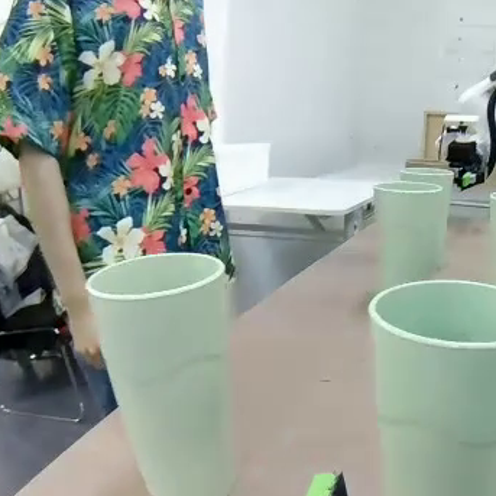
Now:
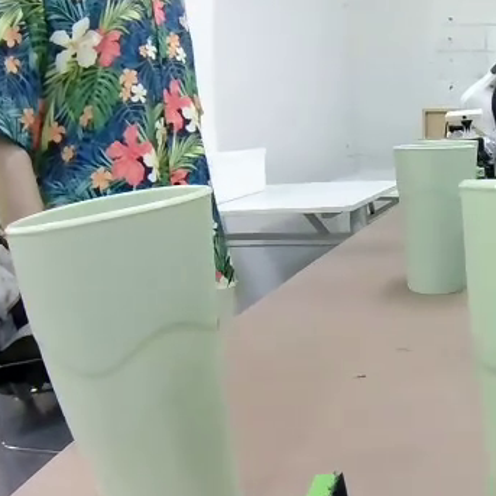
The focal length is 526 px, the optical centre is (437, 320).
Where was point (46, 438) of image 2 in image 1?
[48, 404]
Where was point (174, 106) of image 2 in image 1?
[189, 119]
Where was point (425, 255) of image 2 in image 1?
[394, 278]
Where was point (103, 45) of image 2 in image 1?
[126, 66]
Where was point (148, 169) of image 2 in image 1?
[163, 179]
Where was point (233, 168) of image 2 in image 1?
[238, 161]
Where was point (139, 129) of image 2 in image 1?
[156, 142]
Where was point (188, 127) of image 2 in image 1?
[201, 139]
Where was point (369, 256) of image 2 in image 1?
[352, 268]
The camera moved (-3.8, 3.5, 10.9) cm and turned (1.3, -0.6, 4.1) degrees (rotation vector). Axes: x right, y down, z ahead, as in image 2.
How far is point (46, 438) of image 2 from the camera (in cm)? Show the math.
Same point in image 1: (48, 404)
Lens distortion: too large to triangulate
Estimated depth ≈ 178.9 cm
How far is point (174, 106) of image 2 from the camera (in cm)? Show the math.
Same point in image 1: (189, 119)
Lens distortion: too large to triangulate
Estimated depth ≈ 68.3 cm
